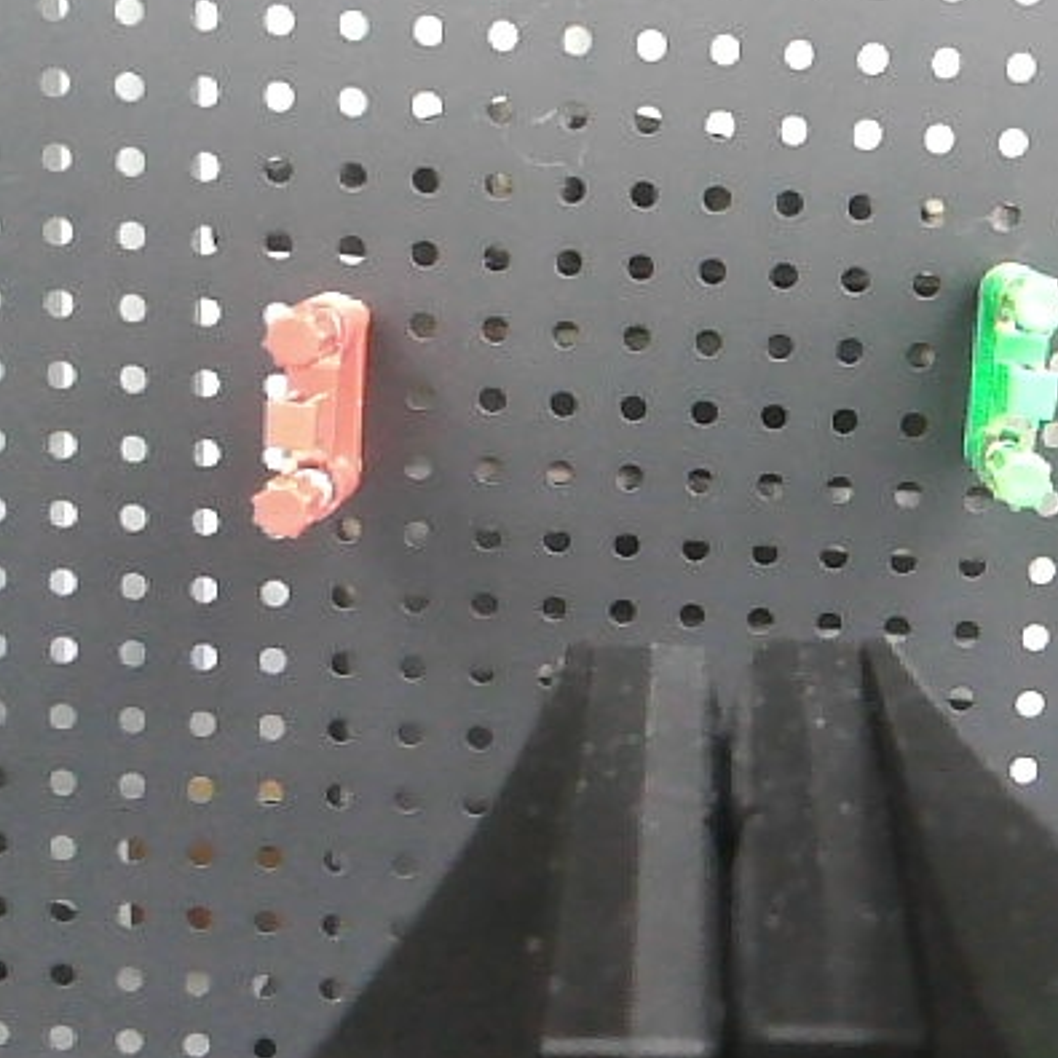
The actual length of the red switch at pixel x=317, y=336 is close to 2 inches.
